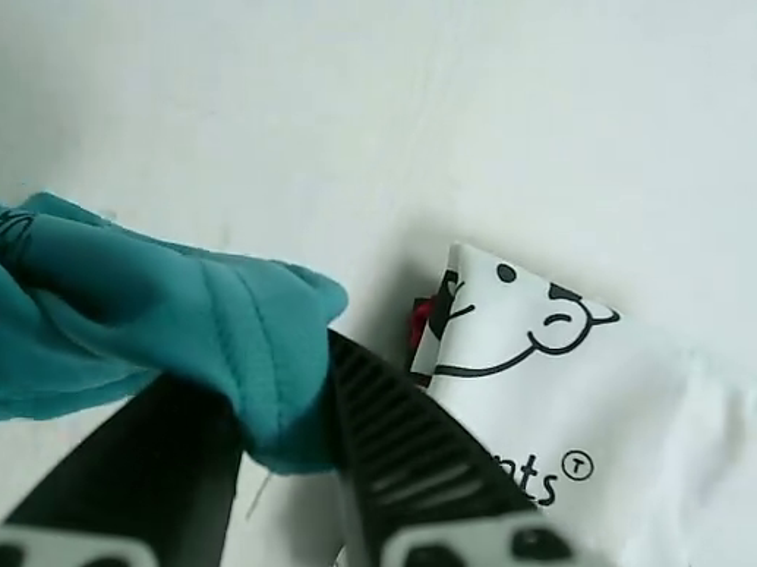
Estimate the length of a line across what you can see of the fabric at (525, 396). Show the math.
Real size ~ 14.0 cm
Edges: (420, 340), (712, 496)
Apparent size = sqrt((712 - 420)**2 + (496 - 340)**2) = 331 px
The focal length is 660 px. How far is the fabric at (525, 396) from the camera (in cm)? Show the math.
Distance from the camera = focal length * real size / apparent size = 660 * 14.0 / 331 = 27.9 cm
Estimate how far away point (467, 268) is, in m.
0.283
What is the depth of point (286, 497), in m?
0.289
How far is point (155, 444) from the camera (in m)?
0.102
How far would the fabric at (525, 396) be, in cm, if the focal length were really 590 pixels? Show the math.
Distance from the camera = focal length * real size / apparent size = 590 * 14.0 / 331 = 25.0 cm
